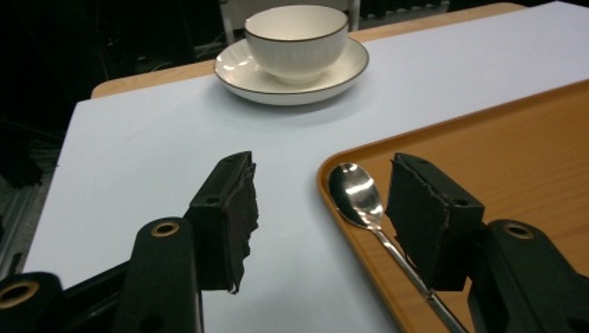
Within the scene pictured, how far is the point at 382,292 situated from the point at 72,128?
352mm

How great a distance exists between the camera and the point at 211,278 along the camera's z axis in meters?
0.08

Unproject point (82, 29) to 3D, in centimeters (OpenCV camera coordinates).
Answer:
(-78.9, -51.0, 111.2)

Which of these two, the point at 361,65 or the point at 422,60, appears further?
the point at 422,60

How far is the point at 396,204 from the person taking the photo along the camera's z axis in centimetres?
10.6

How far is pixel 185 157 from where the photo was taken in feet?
0.93

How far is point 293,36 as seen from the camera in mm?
376

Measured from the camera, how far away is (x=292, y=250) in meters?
0.20

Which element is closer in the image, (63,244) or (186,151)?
(63,244)

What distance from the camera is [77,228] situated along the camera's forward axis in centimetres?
22.8

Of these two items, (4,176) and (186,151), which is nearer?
(186,151)

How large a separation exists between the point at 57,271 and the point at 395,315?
218 mm

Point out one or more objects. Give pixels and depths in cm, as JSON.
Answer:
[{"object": "spoon", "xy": [357, 192], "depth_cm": 22.9}, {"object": "tray", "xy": [516, 139], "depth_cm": 27.0}]

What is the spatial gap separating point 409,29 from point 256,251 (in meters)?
0.51

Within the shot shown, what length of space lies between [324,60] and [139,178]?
213 mm

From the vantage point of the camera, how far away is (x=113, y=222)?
23.0 cm

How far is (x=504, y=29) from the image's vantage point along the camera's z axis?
1.527 feet

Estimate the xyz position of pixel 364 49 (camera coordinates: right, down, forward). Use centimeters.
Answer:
(8.4, -14.1, 36.1)
